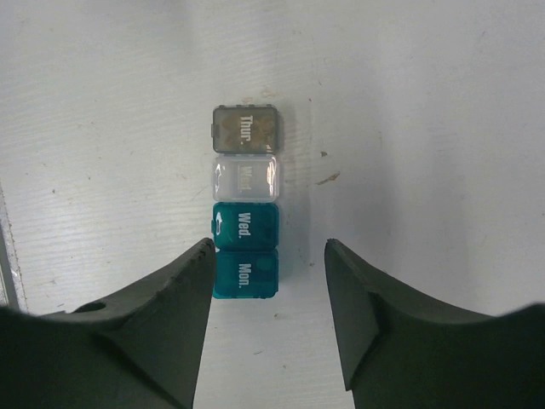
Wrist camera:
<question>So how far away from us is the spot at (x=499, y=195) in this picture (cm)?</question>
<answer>20.4 centimeters.</answer>
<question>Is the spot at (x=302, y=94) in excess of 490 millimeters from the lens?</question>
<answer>Nope.</answer>
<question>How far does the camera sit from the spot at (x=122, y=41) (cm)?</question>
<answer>21.9 centimeters.</answer>
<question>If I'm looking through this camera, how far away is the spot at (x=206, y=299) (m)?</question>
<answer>0.129 meters.</answer>
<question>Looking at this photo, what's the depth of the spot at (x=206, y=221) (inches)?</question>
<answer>8.8 inches.</answer>
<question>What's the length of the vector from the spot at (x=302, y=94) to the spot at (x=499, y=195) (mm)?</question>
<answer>138 millimeters.</answer>
